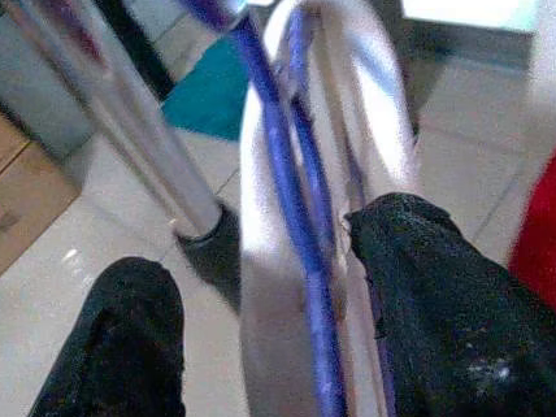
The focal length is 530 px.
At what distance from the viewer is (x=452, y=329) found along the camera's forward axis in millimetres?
66

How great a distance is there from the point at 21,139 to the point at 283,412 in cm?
111.8

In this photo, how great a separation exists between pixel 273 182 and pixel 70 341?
0.062 metres

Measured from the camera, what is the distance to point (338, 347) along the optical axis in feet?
0.327

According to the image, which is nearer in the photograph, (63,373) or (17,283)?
(63,373)

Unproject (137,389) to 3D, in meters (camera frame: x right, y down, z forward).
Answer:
(-0.019, 0.025, 0.071)

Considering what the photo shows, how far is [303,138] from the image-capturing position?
0.138 metres

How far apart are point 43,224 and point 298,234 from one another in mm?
1158

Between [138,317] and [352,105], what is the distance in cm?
10.1

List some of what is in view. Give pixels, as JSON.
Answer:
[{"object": "purple hanger", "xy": [322, 334]}]

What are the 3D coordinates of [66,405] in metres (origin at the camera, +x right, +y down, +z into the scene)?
(-0.026, 0.024, 0.063)

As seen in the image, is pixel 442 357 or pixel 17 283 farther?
pixel 17 283

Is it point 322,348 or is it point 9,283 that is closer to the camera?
point 322,348

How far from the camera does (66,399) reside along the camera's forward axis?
2.49 inches

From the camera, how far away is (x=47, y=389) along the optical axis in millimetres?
68

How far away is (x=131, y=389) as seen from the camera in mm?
70

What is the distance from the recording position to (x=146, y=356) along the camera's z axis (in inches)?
2.99

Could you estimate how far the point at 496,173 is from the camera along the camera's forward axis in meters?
0.933
